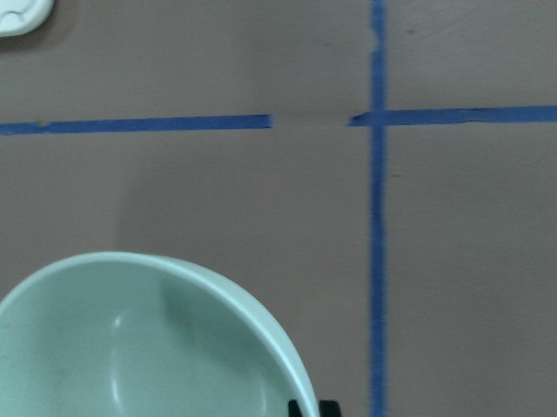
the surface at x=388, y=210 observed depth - 10.2in
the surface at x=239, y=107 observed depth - 11.3in
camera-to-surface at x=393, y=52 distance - 10.4in
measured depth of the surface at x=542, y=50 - 9.6in
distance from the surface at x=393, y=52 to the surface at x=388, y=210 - 4.1in
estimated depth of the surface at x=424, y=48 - 10.3in
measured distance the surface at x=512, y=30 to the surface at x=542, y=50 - 0.9in
